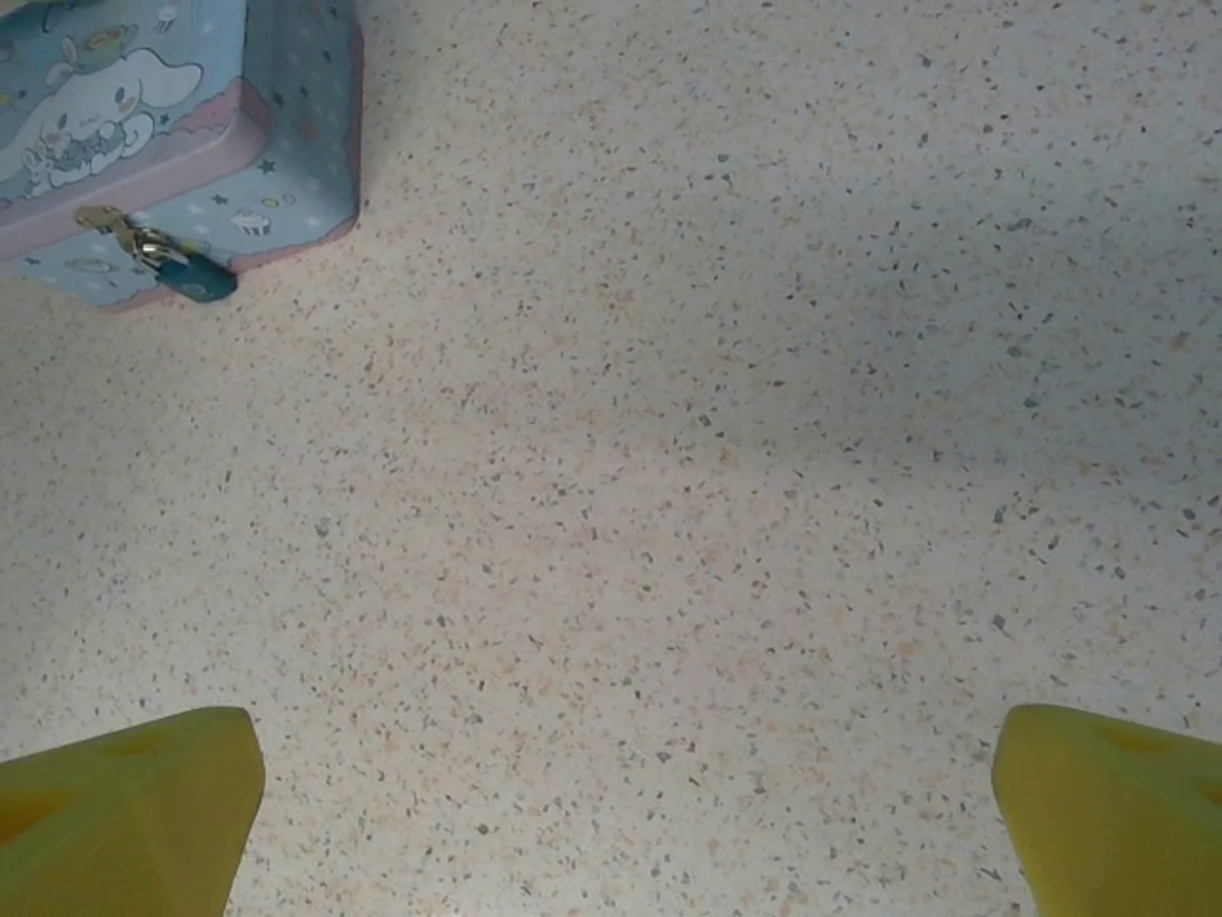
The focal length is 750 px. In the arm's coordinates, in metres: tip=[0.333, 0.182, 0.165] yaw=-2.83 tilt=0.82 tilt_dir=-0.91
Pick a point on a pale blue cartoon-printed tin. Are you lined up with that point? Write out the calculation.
Pale blue cartoon-printed tin: at (197, 115)
Spot straight below the gripper: (794, 712)
Error right in the image ≈ -0.203 m
Error up in the image ≈ 0.225 m
Image right, in the arm's axes = (cos(yaw), sin(yaw)) = (cos(-2.83), sin(-2.83)) = (-0.952, -0.307)
Image up, in the arm's axes = (-sin(yaw), cos(yaw)) = (0.307, -0.952)
Move = error right × image right + error up × image up = -0.203 × (-0.952, -0.307) + 0.225 × (0.307, -0.952) = (0.262, -0.152) m
New position = tip + move = (0.333, 0.182) + (0.262, -0.152) = (0.595, 0.030) m
Distance to move = √(0.262² + (-0.152)²) = 0.303 m
Lined up (within 0.02 m)? 0.303 ≥ 0.02, so no
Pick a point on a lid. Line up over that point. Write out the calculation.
Lid: at (128, 109)
Spot straight below the gripper: (794, 712)
Error right in the image ≈ -0.243 m
Error up in the image ≈ 0.240 m
Image right, in the arm's axes = (cos(yaw), sin(yaw)) = (cos(-2.83), sin(-2.83)) = (-0.952, -0.307)
Image up, in the arm's axes = (-sin(yaw), cos(yaw)) = (0.307, -0.952)
Move = error right × image right + error up × image up = -0.243 × (-0.952, -0.307) + 0.240 × (0.307, -0.952) = (0.305, -0.154) m
New position = tip + move = (0.333, 0.182) + (0.305, -0.154) = (0.638, 0.028) m
Distance to move = √(0.305² + (-0.154)²) = 0.342 m
Already lined up (within 0.02 m)? 0.342 ≥ 0.02, so no
